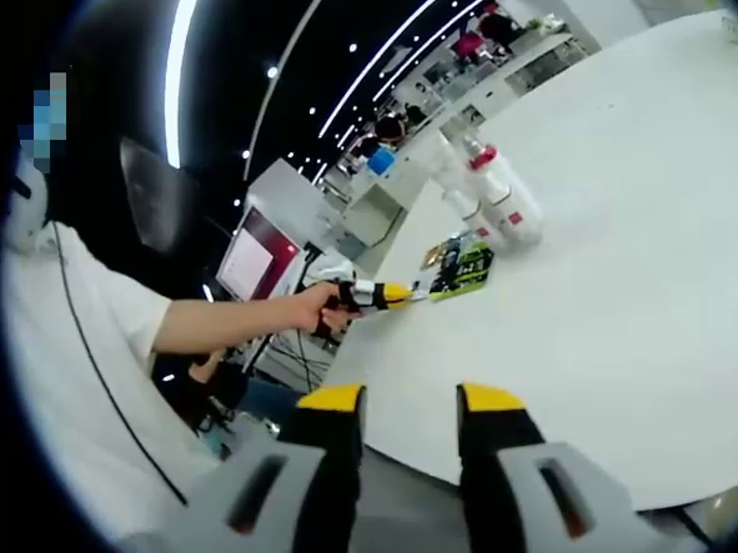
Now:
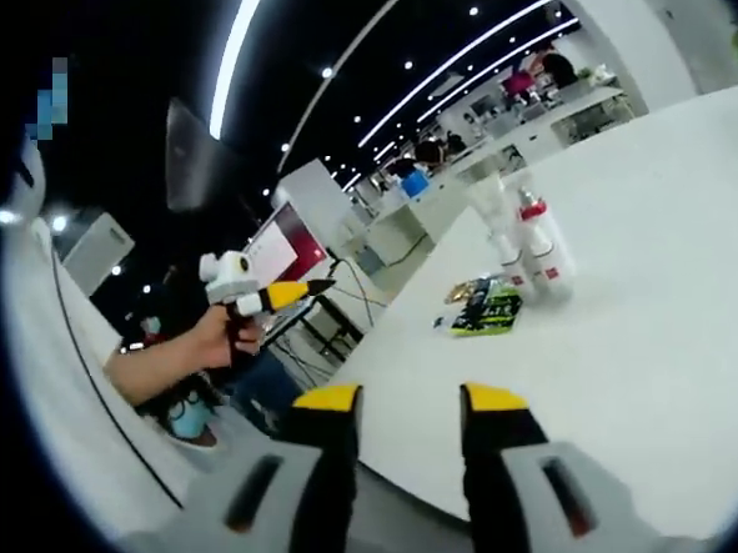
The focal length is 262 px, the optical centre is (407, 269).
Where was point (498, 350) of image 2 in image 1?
[477, 307]
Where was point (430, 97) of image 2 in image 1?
[381, 75]
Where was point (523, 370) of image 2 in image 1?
[504, 322]
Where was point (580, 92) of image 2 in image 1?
[530, 43]
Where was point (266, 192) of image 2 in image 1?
[237, 203]
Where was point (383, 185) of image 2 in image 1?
[351, 169]
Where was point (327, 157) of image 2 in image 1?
[290, 154]
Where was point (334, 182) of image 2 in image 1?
[302, 178]
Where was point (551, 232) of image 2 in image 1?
[507, 178]
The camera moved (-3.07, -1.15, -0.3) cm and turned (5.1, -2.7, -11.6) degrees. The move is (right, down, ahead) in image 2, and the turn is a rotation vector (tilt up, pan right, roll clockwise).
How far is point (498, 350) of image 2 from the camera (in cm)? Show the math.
Match in image 1: (477, 307)
Lens distortion: too large to triangulate
Estimated depth ≈ 32.5 cm
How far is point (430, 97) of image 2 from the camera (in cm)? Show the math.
Match in image 1: (381, 75)
Lens distortion: too large to triangulate
Estimated depth ≈ 496.7 cm
